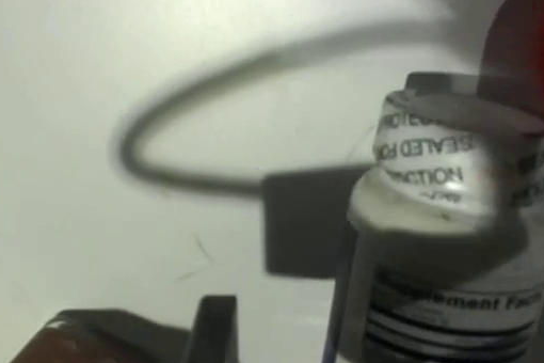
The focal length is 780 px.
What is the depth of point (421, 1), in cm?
18.2
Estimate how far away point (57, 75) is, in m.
0.199
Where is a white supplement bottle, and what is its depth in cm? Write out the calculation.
Location: (451, 242)
Edges: (341, 272), (540, 313)
Size in pixels = √((540 - 341)² + (313 - 272)²) = 203 px
Actual size ≈ 4.2 cm
Distance = focal length × actual size / size in pixels = 780 × 4.2 / 203 = 16.1 cm
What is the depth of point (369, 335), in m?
0.165
